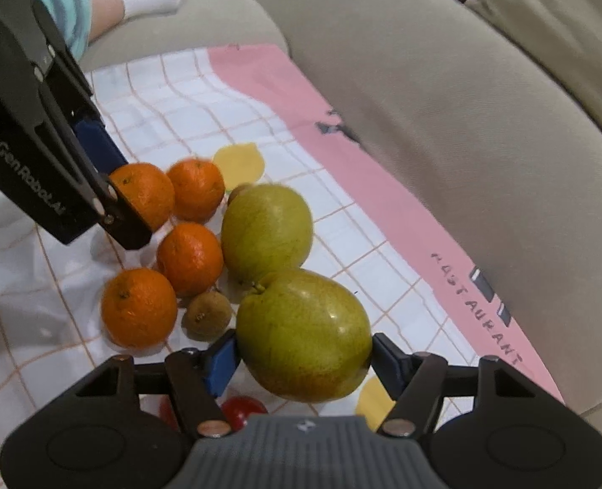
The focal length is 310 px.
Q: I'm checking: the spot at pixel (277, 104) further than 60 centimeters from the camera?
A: No
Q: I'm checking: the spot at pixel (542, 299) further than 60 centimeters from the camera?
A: No
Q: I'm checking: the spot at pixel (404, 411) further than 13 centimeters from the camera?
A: No
